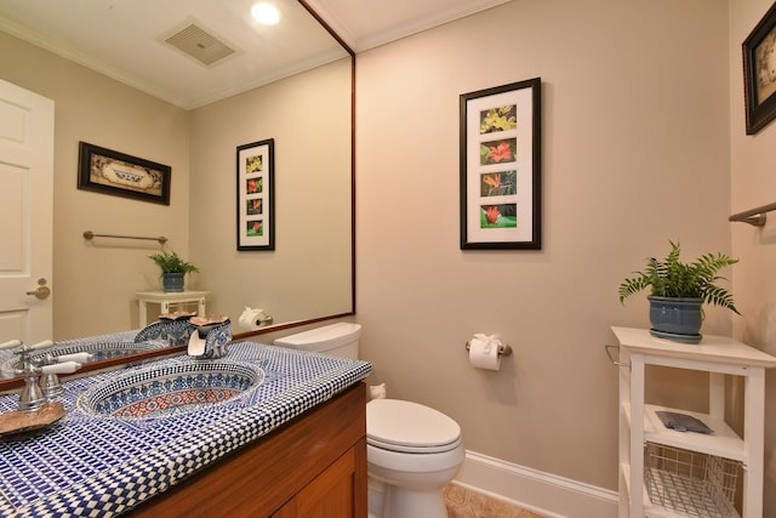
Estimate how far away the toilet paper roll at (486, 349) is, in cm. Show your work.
Edges: (483, 333), (483, 369)
Real size ≈ 16.6 cm
Size in pixels = 369 - 333 = 36 px
Focal length ≈ 340 px
Distance from the camera = focal length · real size / size in pixels = 340 · 16.6 / 36 = 156.8 cm
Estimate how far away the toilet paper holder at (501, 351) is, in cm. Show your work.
Edges: (465, 346), (512, 351)
Real size ≈ 22.5 cm
Size in pixels = √((512 - 465)² + (351 - 346)²) = 47 px
Distance from the camera = focal length · real size / size in pixels = 340 · 22.5 / 47 = 162.8 cm
